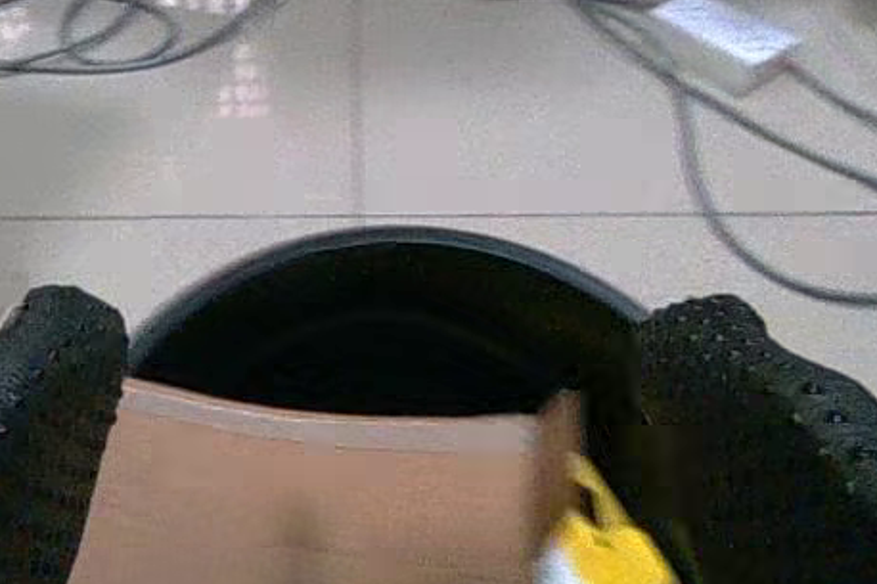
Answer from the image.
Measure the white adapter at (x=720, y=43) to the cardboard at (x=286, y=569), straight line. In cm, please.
75.7 cm

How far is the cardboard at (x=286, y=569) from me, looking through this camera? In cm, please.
27.4 cm

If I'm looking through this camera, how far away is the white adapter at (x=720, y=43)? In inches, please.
31.5 in

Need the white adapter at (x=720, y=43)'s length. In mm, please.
145 mm

